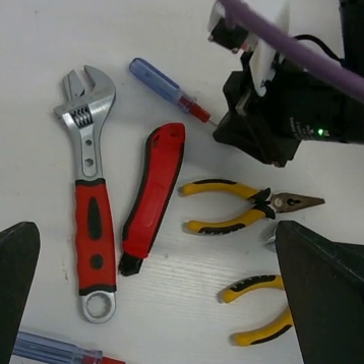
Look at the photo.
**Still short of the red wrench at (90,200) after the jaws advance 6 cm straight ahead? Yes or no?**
Yes.

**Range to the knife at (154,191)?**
38.3 cm.

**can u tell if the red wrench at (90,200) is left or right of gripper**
Left.

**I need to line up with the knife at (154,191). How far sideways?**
1.1 cm left.

